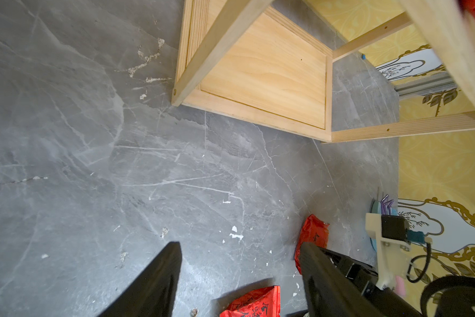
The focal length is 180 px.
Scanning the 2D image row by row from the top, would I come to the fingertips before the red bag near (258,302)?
yep
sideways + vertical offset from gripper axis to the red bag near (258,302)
right: 29 millimetres, down: 203 millimetres
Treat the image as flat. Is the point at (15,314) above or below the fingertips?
below
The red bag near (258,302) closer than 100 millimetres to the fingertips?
nope
